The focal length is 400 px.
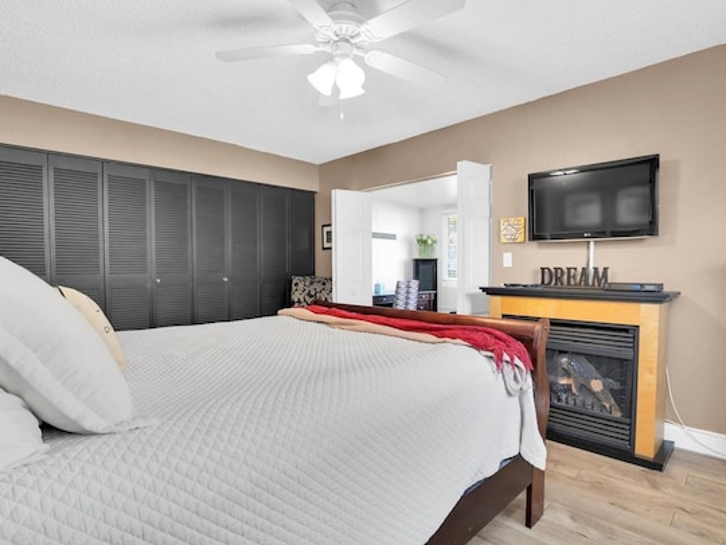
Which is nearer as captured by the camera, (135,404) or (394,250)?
(135,404)

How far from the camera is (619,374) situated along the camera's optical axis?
261cm

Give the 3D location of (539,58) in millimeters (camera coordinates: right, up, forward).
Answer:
(1171, 1415, 2687)

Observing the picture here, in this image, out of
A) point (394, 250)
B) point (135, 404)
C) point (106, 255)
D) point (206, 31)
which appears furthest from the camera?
point (394, 250)

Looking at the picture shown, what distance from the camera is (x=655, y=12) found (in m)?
2.22

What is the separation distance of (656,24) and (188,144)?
160 inches

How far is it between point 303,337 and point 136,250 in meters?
2.84

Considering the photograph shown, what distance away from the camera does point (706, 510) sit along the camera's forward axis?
6.29 feet

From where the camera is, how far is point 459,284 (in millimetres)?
3462

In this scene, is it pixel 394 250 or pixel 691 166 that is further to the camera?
pixel 394 250

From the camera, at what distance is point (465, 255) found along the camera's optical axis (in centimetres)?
345

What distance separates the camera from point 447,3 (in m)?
1.62

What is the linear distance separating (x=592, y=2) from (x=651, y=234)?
149cm

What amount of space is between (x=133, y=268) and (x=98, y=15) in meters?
2.38

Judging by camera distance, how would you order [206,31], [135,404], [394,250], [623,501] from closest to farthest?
1. [135,404]
2. [623,501]
3. [206,31]
4. [394,250]

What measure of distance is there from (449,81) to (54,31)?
2.56 m

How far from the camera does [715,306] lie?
8.27ft

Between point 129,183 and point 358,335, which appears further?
point 129,183

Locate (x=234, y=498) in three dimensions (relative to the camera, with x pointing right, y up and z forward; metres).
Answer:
(-0.26, -0.46, 0.81)

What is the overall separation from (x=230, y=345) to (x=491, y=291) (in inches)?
79.6

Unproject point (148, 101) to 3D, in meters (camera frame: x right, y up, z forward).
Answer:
(-1.81, 1.44, 3.40)

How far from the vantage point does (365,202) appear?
484 cm

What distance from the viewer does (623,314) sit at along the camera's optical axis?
251 cm
